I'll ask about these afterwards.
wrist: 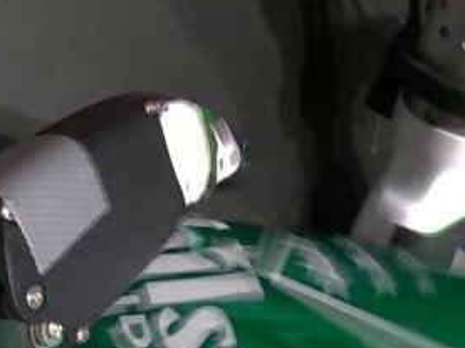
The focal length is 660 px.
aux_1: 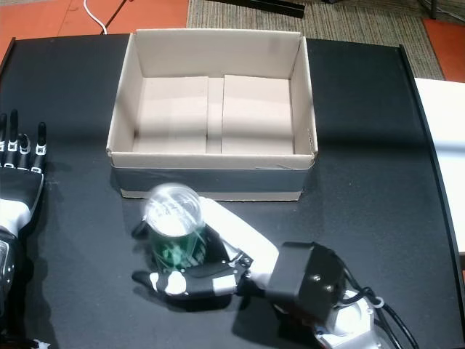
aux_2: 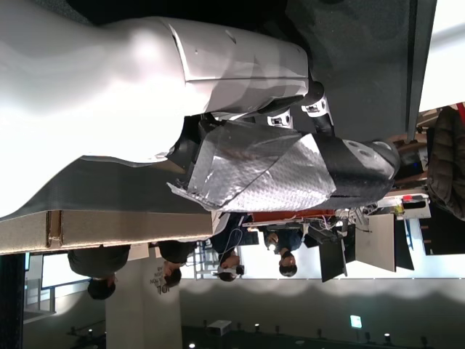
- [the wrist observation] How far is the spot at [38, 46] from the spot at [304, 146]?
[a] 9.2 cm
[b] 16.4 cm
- [b] 16.4 cm
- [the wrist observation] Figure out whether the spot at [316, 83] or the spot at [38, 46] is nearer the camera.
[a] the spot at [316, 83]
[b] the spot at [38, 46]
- [b] the spot at [38, 46]
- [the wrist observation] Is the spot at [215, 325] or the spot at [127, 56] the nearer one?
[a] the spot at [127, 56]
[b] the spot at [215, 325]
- [b] the spot at [215, 325]
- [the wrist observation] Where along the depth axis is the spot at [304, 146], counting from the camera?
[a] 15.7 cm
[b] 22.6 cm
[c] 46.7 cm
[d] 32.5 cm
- [d] 32.5 cm
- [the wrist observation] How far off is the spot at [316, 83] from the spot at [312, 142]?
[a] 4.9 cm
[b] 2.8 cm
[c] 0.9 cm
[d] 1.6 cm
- [b] 2.8 cm
